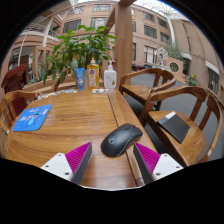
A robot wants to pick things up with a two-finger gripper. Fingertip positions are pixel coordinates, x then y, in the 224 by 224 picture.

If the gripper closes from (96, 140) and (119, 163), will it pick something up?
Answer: No

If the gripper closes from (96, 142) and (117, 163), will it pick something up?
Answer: No

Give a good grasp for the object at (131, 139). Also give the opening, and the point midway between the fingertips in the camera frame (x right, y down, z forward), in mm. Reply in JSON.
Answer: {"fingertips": [[109, 131], [133, 151]], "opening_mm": 90, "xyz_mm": [22, 78, 223]}

